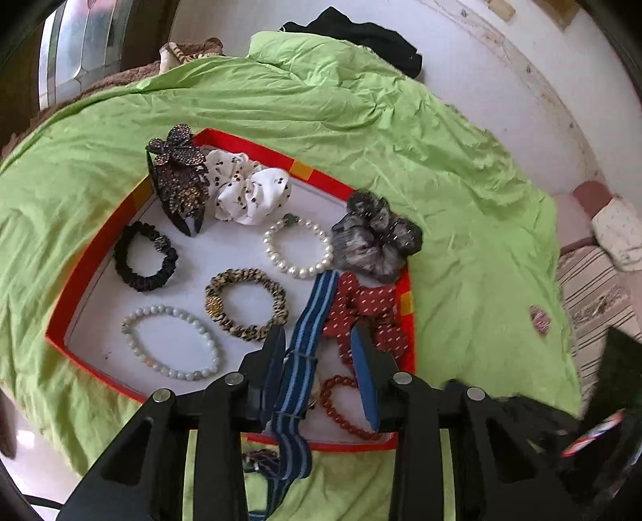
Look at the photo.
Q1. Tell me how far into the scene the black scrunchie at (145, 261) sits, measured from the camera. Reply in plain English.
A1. In this image, the depth of the black scrunchie at (145, 261) is roughly 15.2 centimeters.

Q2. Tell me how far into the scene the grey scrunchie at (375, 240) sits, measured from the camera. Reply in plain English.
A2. In this image, the depth of the grey scrunchie at (375, 240) is roughly 23.4 centimeters.

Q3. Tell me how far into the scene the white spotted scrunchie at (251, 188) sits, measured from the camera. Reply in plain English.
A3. In this image, the depth of the white spotted scrunchie at (251, 188) is roughly 18.8 centimeters.

